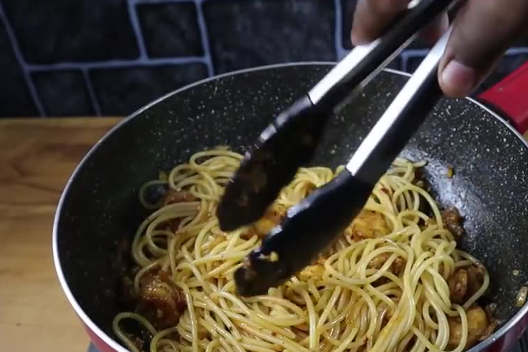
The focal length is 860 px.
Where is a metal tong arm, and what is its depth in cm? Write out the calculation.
Position in the image: (344, 187)
Edge pixels: (249, 294), (450, 31)
Apparent size = sqrt((450 - 249)^2 + (294 - 31)^2) = 331 px
True size: about 17.1 cm
Depth = focal length * true size / apparent size = 860 * 17.1 / 331 = 44.4 cm
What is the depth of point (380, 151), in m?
0.436
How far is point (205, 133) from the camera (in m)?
0.635
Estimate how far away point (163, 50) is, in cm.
74.7
